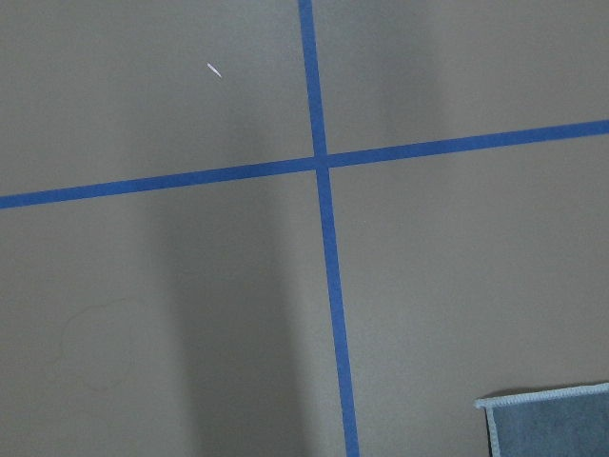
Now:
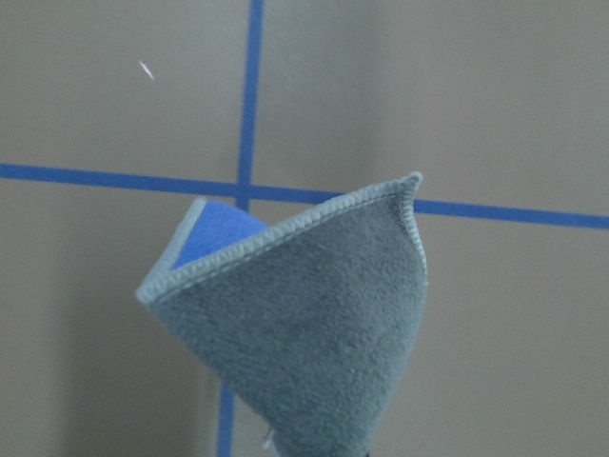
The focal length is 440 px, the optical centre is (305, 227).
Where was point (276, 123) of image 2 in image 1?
[341, 91]
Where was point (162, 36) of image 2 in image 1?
[220, 33]
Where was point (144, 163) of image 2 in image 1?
[230, 155]
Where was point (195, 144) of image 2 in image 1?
[271, 128]
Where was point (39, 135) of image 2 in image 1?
[138, 149]
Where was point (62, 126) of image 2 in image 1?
[154, 137]
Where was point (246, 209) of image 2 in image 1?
[327, 179]
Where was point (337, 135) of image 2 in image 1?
[401, 90]
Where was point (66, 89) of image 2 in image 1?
[150, 103]
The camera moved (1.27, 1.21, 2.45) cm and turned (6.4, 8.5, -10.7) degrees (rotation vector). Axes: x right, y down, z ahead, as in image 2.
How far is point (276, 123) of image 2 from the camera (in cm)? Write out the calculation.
Same point in image 1: (341, 91)
Lens distortion: small
With the camera's turn undone = (341, 91) rotated by (-6.4, -8.5, 10.7) degrees = (295, 146)
Disparity in y = 146 - 123 = 23 px
Pixels from centre = 146 - 227 = -81 px
Depth = (focal length × move down - pixels from centre × move ahead) / disparity = (440 × 1.21 - (-81) × 2.45) / 23 = (532.4 - (-198.45)) / 23 = 730.85 / 23 = 31.8 cm
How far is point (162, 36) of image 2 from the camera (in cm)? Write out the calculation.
Same point in image 1: (220, 33)
Lens distortion: small
With the camera's turn undone = (220, 33) rotated by (-6.4, -8.5, 10.7) degrees = (189, 66)
Disparity in y = 66 - 36 = 30 px
Pixels from centre = 66 - 227 = -161 px
Depth = (focal length × move down - pixels from centre × move ahead) / disparity = (440 × 1.21 - (-161) × 2.45) / 30 = (532.4 - (-394.45)) / 30 = 926.85 / 30 = 30.9 cm
